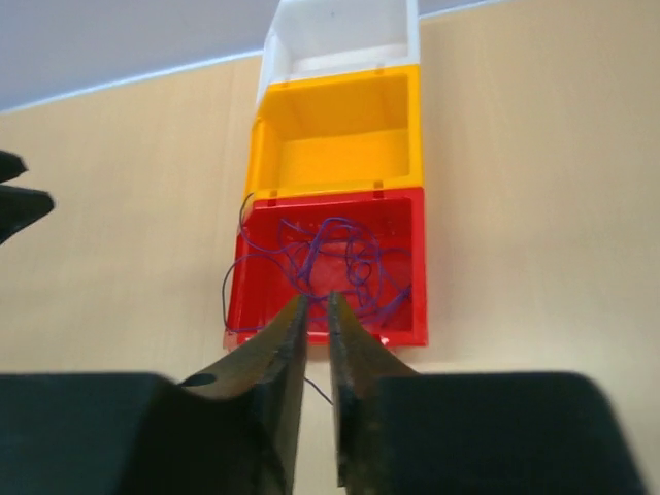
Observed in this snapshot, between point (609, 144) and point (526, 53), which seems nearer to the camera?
point (609, 144)

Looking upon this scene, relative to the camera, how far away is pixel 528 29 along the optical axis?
1.423ft

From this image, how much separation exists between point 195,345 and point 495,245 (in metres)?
0.299

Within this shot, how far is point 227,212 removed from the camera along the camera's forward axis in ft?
1.472

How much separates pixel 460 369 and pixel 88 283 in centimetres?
41.0

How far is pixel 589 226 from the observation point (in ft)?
1.140

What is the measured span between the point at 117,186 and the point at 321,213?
30.9 cm

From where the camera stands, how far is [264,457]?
0.066 metres

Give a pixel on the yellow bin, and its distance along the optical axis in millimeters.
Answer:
(273, 156), 435 millimeters

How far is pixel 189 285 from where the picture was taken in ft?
1.402

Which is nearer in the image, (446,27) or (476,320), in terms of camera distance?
(476,320)

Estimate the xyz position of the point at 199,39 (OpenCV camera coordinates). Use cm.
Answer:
(-16.6, -26.3, 50.5)

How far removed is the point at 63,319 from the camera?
0.452m

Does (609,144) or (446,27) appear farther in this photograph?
(446,27)

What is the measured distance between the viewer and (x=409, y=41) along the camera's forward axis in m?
0.370

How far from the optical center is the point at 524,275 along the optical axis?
346mm

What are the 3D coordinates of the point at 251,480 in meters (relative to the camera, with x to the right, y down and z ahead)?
(-0.013, 0.037, 0.066)

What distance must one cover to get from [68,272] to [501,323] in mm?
473
